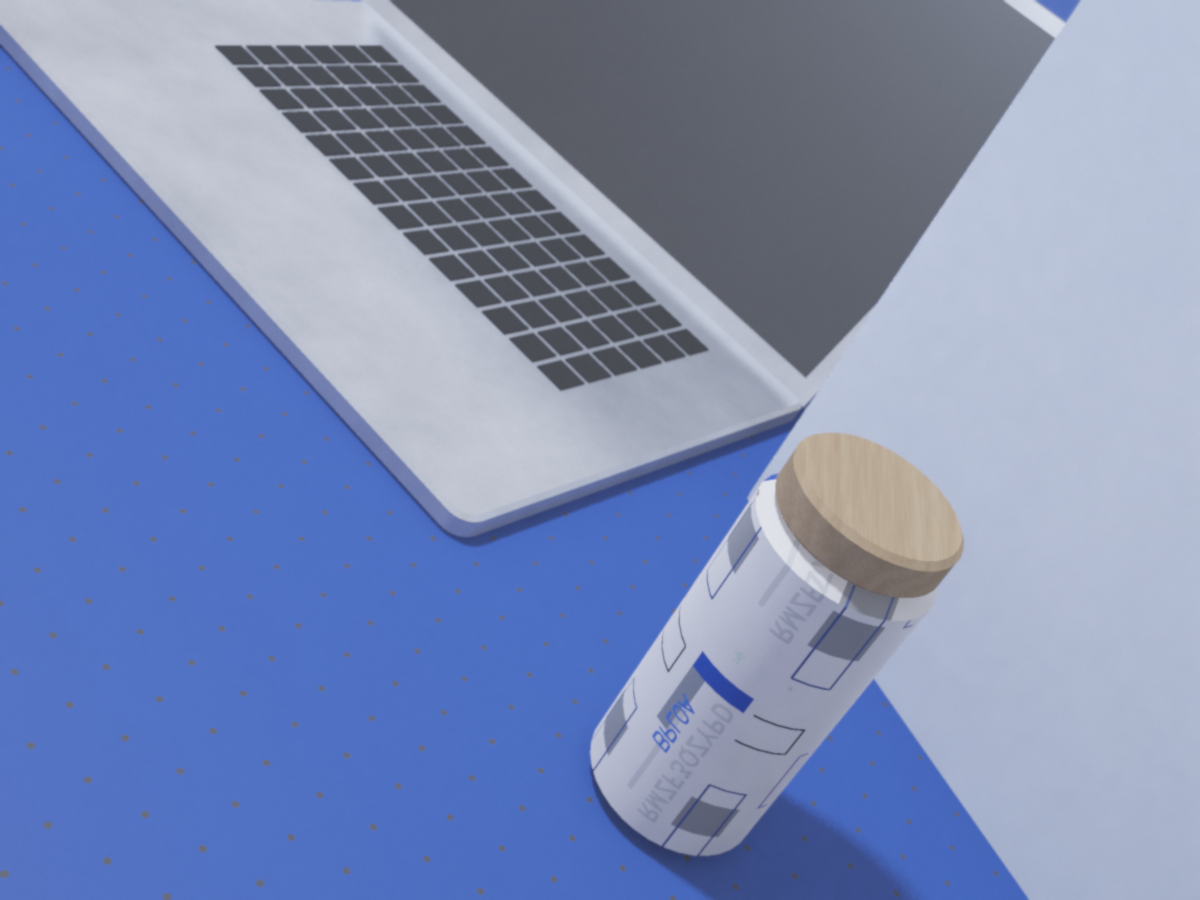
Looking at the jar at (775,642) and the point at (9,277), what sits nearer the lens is the jar at (775,642).
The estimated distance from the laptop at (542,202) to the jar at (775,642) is 389 mm.
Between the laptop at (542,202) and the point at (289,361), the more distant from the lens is the laptop at (542,202).
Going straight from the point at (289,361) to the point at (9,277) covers 107 mm.
